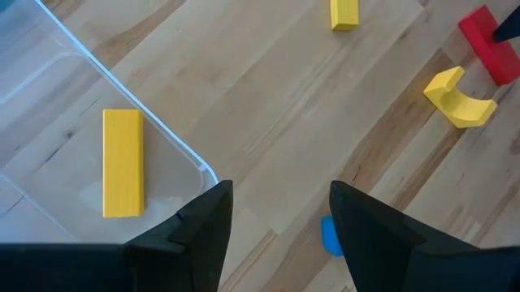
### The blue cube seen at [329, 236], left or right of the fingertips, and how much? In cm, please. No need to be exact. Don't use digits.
right six centimetres

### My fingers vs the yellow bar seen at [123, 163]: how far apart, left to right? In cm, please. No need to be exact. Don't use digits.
left thirteen centimetres

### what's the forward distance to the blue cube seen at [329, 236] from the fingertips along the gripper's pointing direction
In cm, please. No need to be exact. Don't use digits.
twelve centimetres

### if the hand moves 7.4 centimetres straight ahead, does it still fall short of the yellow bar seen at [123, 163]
yep

